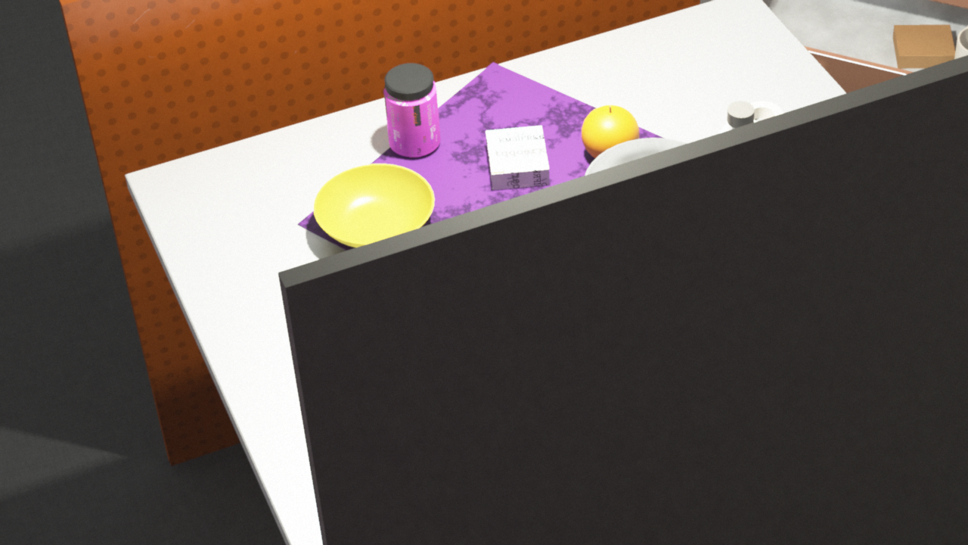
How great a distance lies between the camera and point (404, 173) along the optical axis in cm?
256.0

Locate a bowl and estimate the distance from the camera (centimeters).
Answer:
[373,203], 256.4 centimeters

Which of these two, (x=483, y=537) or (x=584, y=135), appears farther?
(x=584, y=135)

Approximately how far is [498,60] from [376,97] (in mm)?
199

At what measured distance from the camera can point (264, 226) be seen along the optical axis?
255.1 cm

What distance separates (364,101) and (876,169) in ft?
4.23

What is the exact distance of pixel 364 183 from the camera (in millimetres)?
2570

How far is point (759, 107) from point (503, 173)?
368 mm

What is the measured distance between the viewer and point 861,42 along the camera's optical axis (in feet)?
11.28

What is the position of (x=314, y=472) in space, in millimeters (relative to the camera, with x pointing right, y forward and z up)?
(-151, 1761, -178)

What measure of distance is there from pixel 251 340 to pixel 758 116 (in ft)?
2.49

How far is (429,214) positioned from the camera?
249.2 cm

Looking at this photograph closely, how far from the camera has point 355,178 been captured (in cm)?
256.7

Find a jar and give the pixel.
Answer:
(411, 110)

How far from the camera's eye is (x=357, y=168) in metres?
2.56

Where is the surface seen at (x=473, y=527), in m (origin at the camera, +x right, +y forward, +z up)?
(-0.010, 1.894, -0.243)

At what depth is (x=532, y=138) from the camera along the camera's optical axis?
2606 millimetres

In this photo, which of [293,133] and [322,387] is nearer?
[322,387]

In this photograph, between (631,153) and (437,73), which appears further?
(437,73)
